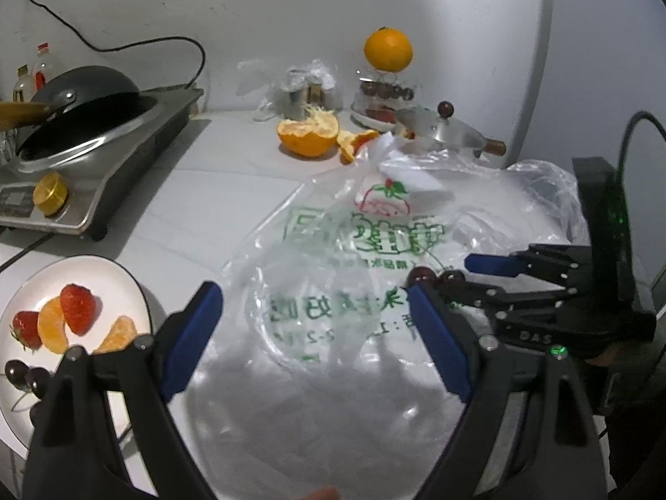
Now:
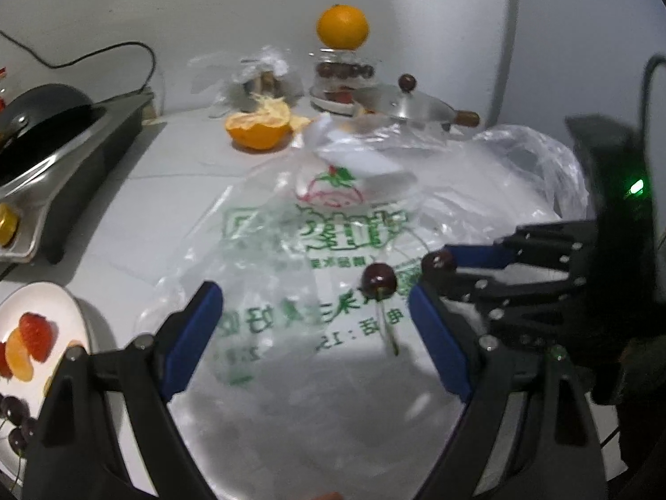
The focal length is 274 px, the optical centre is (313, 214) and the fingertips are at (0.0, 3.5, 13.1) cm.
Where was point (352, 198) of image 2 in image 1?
[400, 209]
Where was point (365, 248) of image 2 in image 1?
[406, 254]
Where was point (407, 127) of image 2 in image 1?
[453, 152]
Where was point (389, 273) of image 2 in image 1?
[430, 275]
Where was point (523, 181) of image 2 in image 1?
[543, 208]
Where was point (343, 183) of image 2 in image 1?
[396, 195]
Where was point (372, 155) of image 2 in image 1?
[423, 174]
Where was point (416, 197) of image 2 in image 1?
[452, 214]
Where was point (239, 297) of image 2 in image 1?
[297, 287]
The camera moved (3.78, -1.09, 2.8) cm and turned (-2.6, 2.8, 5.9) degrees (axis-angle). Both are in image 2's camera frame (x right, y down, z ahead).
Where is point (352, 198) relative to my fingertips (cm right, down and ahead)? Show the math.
In image 1: (400, 209)
Lens distortion: too large to triangulate
Depth ≈ 23.1 cm
Right of the camera = (x − centre x) × depth / focal length = (352 − 313) × 23.1 / 274 = 3.3 cm
Down from the camera = (y − centre y) × depth / focal length = (198 − 214) × 23.1 / 274 = -1.3 cm
From the fingertips = (right, down, depth) − fingertips = (3.3, -1.3, 23.1) − (0.0, 3.5, 13.1) = (3.3, -4.8, 10.0) cm
Between the fingers? no
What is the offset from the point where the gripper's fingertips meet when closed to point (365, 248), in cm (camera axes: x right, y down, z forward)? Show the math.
In image 1: (406, 254)
Lens distortion: too large to triangulate
Depth ≈ 24.0 cm
Right of the camera = (x − centre x) × depth / focal length = (365 − 313) × 24.0 / 274 = 4.6 cm
Down from the camera = (y − centre y) × depth / focal length = (248 − 214) × 24.0 / 274 = 3.0 cm
From the fingertips = (right, down, depth) − fingertips = (4.6, 3.0, 24.0) − (0.0, 3.5, 13.1) = (4.6, -0.5, 10.9) cm
Between the fingers? no
